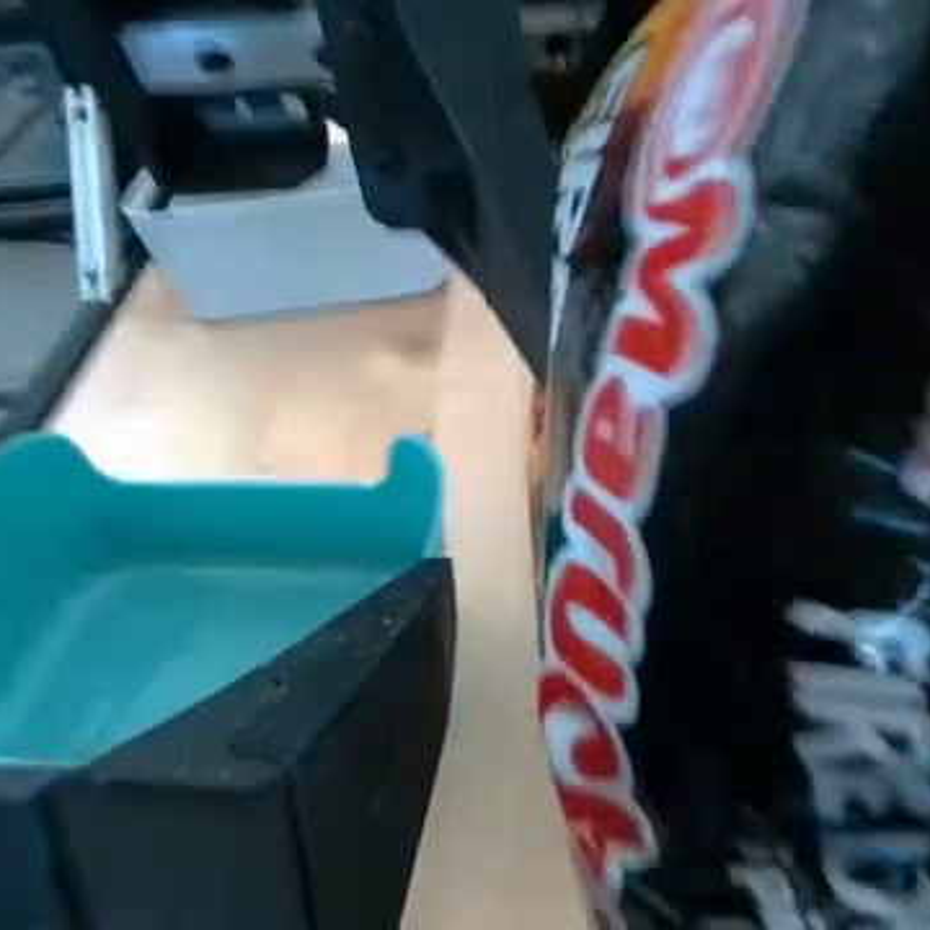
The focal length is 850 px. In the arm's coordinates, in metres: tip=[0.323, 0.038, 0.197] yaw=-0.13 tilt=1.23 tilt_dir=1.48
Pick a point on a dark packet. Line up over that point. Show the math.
Dark packet: at (825, 492)
Where the gripper would land: (645, 610)
Gap right in the picture ≈ 0.014 m
Gap up in the picture ≈ -0.022 m (measured parallel to the ground, though from here the point appears above the landing spot)
Picture right, in the arm's axes = (cos(yaw), sin(yaw)) = (cos(-0.13), sin(-0.13)) = (0.992, -0.130)
Picture up, in the arm's axes = (-sin(yaw), cos(yaw)) = (0.130, 0.992)
Move = gap right × picture right + gap up × picture up = 0.014 × (0.992, -0.130) + (-0.022) × (0.130, 0.992) = (0.011, -0.024) m
New position = tip + move = (0.323, 0.038) + (0.011, -0.024) = (0.334, 0.014) m
Length of the move = √(0.011² + (-0.024)²) = 0.026 m
Already lined up (within 0.02 m)? 0.026 ≥ 0.02, so no
